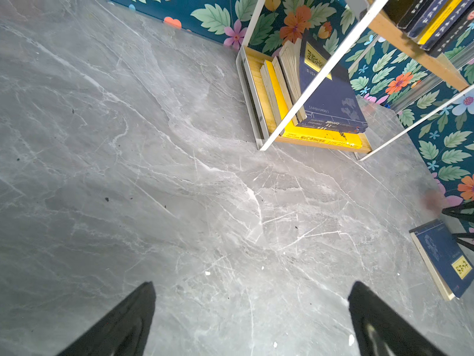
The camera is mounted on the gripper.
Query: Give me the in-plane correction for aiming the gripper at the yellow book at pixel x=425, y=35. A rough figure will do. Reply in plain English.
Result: Before approaching the yellow book at pixel x=425, y=35, the arm must first move 18 centimetres to the right and 12 centimetres up.
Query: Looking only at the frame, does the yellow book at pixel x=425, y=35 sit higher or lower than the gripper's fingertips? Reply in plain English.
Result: The yellow book at pixel x=425, y=35 is higher in the frame.
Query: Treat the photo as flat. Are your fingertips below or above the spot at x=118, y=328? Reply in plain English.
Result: The fingertips appear above the spot at x=118, y=328 in the photo.
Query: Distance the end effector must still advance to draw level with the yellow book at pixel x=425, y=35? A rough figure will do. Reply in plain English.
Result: To be level with the yellow book at pixel x=425, y=35, the gripper must still advance 18 centimetres.
